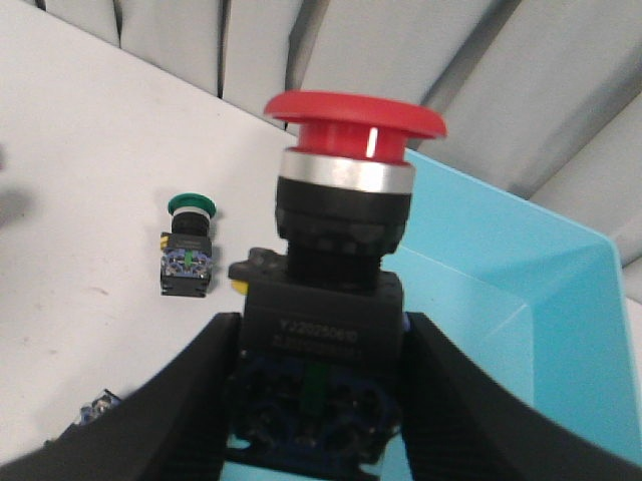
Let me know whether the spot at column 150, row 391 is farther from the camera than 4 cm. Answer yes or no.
Yes.
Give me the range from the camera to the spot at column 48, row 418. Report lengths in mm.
307 mm.
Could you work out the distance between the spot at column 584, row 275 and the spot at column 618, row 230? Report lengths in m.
0.106 m.
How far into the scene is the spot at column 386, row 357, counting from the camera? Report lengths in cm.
9.3 cm.
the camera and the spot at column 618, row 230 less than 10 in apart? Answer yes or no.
No.
